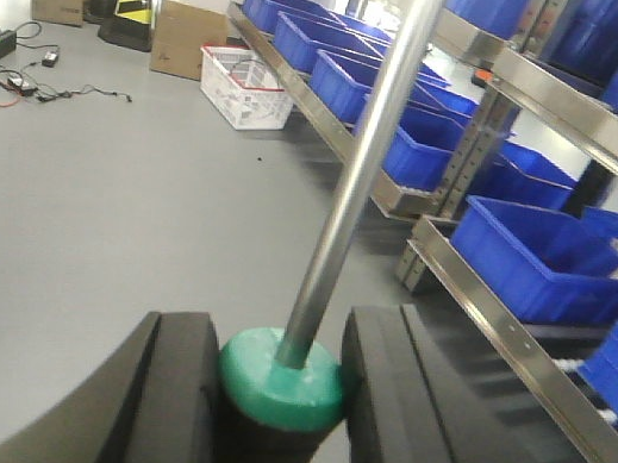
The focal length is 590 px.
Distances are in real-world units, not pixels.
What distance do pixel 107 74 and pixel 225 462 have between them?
3008 mm

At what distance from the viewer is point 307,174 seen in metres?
2.618

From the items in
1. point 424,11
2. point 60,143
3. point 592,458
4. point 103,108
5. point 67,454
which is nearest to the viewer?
point 67,454

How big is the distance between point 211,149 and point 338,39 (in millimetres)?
882

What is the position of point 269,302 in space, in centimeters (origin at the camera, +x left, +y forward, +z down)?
(12.3, 185.2, 22.3)

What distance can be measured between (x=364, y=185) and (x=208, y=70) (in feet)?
9.563

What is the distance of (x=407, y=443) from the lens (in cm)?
8.1

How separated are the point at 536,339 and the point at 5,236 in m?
1.498

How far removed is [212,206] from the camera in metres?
2.182

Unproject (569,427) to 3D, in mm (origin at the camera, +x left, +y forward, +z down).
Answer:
(-577, 1377, 435)

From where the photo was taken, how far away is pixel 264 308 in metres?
1.823

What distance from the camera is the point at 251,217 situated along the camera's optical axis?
2.203 metres

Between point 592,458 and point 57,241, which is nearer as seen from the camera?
point 592,458

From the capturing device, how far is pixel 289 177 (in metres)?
2.536

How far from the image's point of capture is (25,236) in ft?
5.740

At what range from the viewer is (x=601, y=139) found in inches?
50.41

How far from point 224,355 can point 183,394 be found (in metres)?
0.020

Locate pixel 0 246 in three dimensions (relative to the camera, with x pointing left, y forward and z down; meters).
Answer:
(0.890, 1.680, 0.045)

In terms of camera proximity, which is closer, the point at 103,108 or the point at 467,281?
the point at 467,281

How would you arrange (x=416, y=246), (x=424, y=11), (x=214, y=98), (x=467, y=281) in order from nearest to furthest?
(x=424, y=11) < (x=467, y=281) < (x=416, y=246) < (x=214, y=98)

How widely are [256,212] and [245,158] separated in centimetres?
40.8

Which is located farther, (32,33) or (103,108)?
(32,33)

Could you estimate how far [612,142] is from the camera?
1260mm
